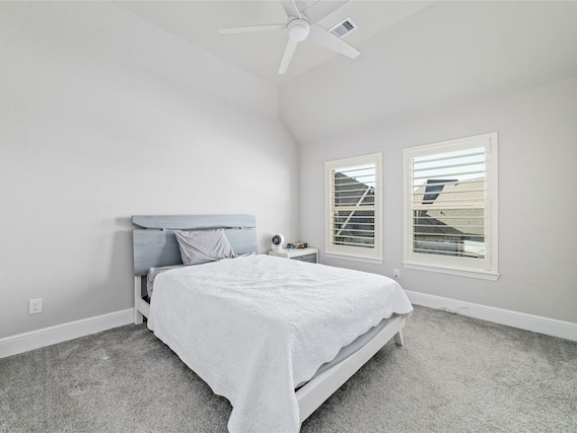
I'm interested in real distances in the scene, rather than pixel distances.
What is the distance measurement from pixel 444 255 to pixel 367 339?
1.97 m

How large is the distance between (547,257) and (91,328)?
14.1ft

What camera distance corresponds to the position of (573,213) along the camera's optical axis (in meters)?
2.46

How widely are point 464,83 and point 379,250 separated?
2121mm

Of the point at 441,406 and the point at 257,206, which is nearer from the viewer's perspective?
the point at 441,406

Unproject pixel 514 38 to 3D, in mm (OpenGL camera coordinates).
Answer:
(1924, 1527, -2347)

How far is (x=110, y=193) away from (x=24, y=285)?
996 mm

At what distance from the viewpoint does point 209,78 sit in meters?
3.18

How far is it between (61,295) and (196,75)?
8.79 feet

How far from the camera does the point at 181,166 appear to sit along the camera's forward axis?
9.92 feet

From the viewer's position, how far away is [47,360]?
1.90 metres

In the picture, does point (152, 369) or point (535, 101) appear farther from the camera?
point (535, 101)

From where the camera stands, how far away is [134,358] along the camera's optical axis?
6.46ft

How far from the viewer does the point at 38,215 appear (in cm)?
209

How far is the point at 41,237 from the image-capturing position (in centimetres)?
211

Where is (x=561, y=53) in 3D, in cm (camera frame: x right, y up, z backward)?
(229, 138, -233)

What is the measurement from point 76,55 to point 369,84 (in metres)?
3.04

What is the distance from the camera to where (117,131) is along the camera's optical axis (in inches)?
100.0

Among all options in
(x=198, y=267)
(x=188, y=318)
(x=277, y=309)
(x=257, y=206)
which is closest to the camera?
(x=277, y=309)

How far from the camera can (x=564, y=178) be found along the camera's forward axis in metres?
2.50

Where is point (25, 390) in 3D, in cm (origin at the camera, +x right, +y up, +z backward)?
(-165, -110, -156)

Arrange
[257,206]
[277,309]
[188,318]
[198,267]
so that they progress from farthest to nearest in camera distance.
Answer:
[257,206], [198,267], [188,318], [277,309]
